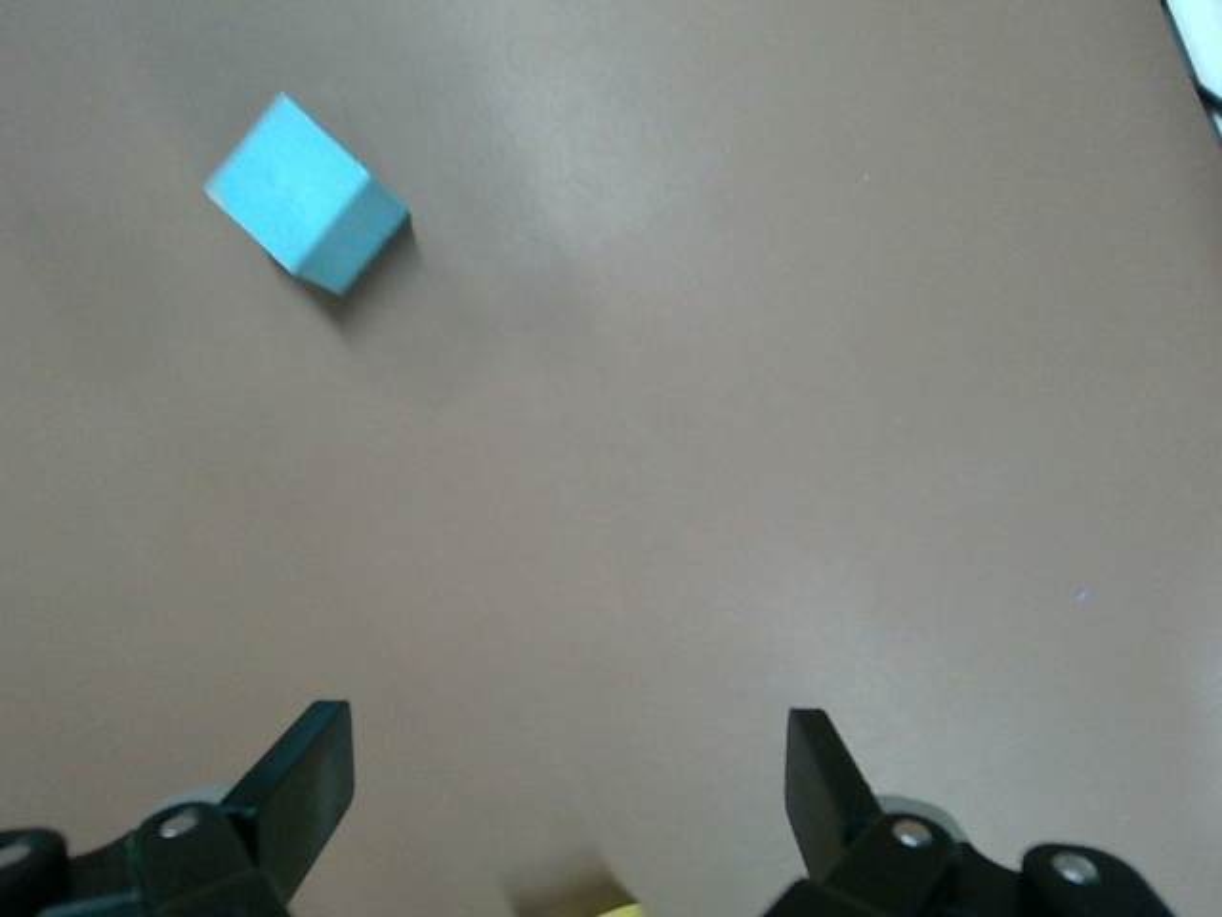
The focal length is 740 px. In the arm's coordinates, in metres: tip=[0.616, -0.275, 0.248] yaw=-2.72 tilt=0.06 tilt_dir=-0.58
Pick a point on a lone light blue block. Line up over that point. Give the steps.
Lone light blue block: pixel (302, 197)
Spot straight below the gripper: (614, 560)
Gap right in the picture ≈ -0.143 m
Gap up in the picture ≈ 0.186 m
Picture right, in the arm's axes = (cos(yaw), sin(yaw)) = (cos(-2.72), sin(-2.72)) = (-0.912, -0.409)
Picture up, in the arm's axes = (-sin(yaw), cos(yaw)) = (0.409, -0.912)
Move = gap right × picture right + gap up × picture up = -0.143 × (-0.912, -0.409) + 0.186 × (0.409, -0.912) = (0.206, -0.111) m
Goal = tip + move = (0.616, -0.275) + (0.206, -0.111) = (0.822, -0.386) m
Length of the move = √(0.206² + (-0.111)²) = 0.234 m
Lined up before the move (within 0.02 m)? 0.234 ≥ 0.02, so no
